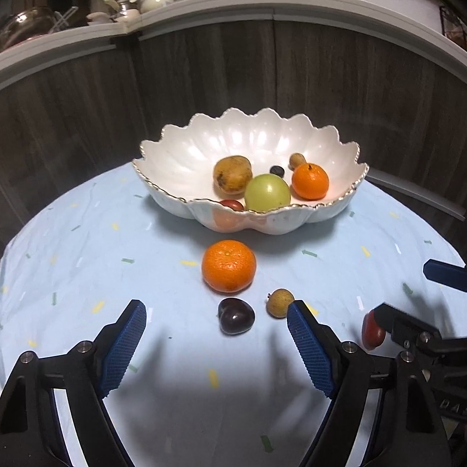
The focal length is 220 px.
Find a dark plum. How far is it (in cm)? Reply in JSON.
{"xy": [235, 316], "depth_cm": 15.0}
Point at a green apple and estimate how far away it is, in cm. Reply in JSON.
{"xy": [267, 193], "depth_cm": 20.2}
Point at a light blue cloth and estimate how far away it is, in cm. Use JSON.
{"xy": [92, 269], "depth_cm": 21.4}
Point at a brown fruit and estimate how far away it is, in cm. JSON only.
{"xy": [231, 174], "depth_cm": 23.8}
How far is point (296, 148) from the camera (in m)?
0.313
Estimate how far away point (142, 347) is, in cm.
15.8
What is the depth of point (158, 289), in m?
0.195
